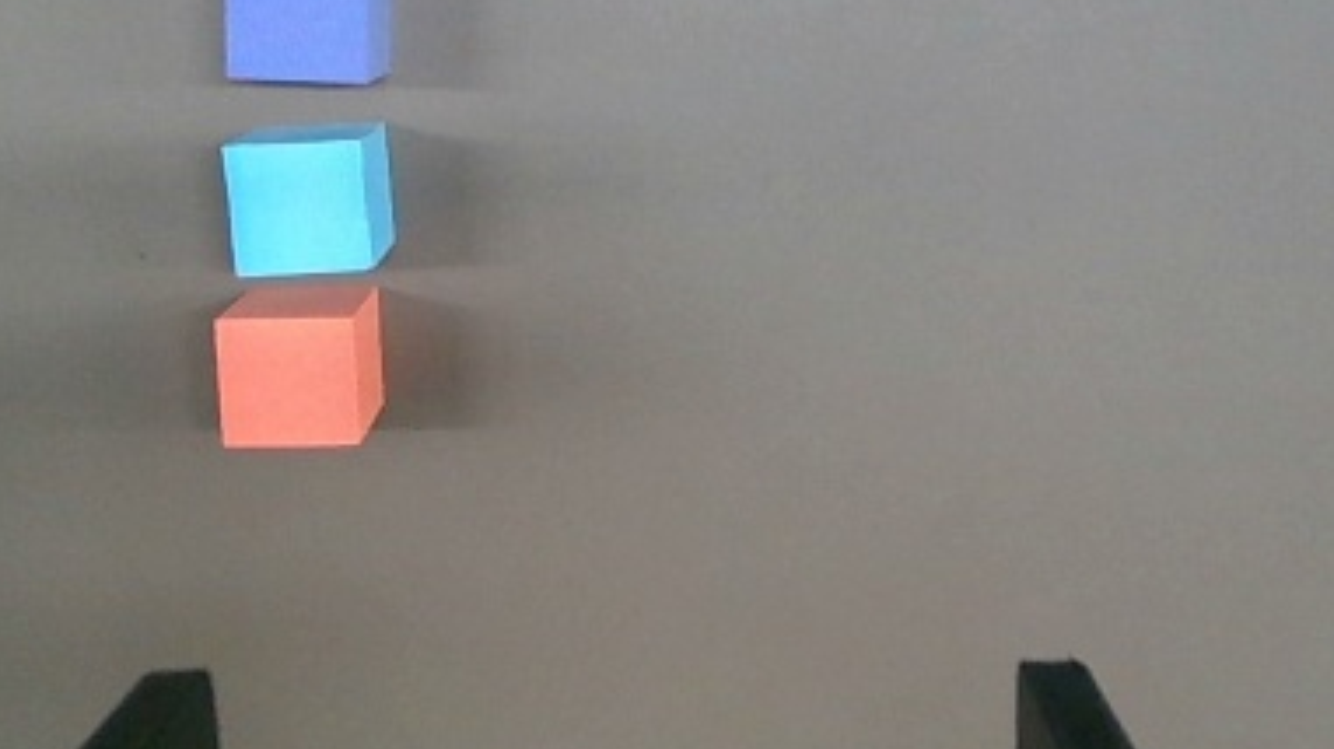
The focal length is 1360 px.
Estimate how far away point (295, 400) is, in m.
0.610
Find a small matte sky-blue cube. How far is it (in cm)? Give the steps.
Location: (306, 187)
Opposite edges: (304, 129), (313, 272)
Size in the image = √((313 - 304)² + (272 - 129)²) = 143 px
True size ≈ 6.3 cm
Distance = focal length × true size / size in the image = 1360 × 6.3 / 143 = 59.9 cm
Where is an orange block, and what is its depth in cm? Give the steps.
Location: (299, 344)
Opposite edges: (218, 365), (379, 365)
Size in the image = 379 - 218 = 161 px
True size ≈ 7.1 cm
Distance = focal length × true size / size in the image = 1360 × 7.1 / 161 = 60.0 cm
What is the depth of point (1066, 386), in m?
0.690
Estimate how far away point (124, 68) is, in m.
0.640
